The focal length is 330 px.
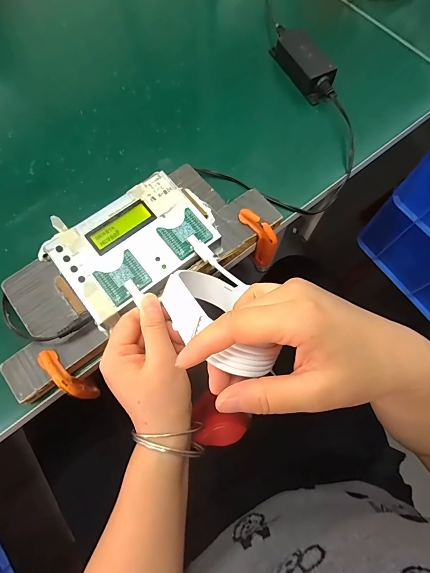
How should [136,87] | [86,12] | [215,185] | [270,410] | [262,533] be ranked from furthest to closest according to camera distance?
[86,12] > [136,87] > [215,185] > [262,533] > [270,410]

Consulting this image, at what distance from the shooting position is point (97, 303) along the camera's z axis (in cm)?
29.7

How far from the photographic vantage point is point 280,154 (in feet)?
1.323

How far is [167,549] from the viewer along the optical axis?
25.1 cm

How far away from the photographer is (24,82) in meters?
1.017

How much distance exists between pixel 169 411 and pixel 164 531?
0.087 metres

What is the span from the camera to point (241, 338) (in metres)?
0.181

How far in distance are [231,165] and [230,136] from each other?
0.042m

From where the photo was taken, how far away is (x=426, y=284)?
66.9cm

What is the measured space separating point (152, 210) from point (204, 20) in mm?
427

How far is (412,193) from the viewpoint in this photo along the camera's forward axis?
0.579 m

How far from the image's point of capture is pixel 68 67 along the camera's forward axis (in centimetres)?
98.6

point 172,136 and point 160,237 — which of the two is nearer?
point 160,237

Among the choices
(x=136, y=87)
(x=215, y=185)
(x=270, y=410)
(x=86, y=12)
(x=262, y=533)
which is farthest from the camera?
(x=86, y=12)

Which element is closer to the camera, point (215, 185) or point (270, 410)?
point (270, 410)

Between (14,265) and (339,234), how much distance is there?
37.30 inches

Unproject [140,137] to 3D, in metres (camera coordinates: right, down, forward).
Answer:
(-0.093, -0.185, 0.410)

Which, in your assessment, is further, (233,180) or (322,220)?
(322,220)

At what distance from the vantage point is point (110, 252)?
31.3 centimetres

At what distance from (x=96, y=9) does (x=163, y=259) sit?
37.32 inches

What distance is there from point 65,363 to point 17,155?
269 millimetres

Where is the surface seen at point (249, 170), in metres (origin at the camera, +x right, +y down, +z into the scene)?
(0.042, -0.139, 0.398)

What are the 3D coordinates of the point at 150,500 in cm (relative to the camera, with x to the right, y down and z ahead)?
(-4.8, 16.0, 24.8)
